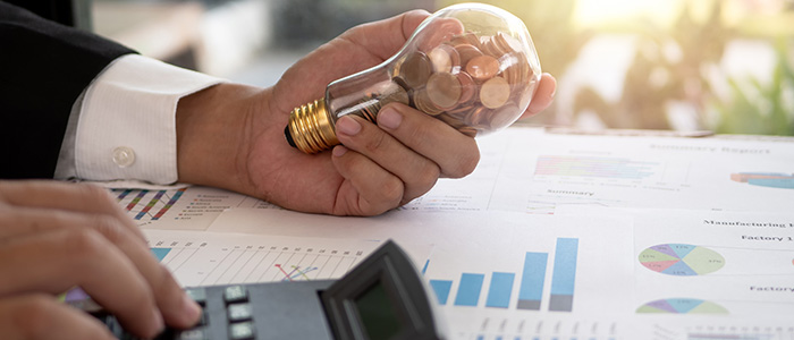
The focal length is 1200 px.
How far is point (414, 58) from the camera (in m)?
0.59
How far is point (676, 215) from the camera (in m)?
0.62
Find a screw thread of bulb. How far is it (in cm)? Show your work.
Location: (311, 128)
Edges: (307, 103), (317, 152)
Span in the image = √((317 - 307)² + (152 - 103)²) = 50 px
Physical span ≈ 2.6 cm
Distance = focal length × physical span / span in the image = 1200 × 2.6 / 50 = 62.4 cm
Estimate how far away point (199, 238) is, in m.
0.61
